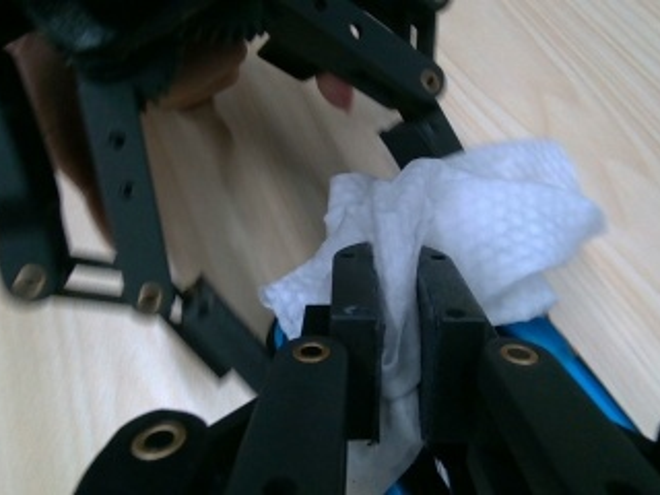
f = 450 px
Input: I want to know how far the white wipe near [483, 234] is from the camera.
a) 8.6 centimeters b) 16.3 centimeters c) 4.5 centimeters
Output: a
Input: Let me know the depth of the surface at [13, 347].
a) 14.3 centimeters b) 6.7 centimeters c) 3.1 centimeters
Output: a
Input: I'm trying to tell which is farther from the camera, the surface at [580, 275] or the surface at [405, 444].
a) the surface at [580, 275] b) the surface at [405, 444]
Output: a
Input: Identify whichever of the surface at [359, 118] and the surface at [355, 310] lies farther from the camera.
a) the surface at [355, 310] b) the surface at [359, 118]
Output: b
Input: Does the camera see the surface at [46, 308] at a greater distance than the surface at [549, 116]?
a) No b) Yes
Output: a
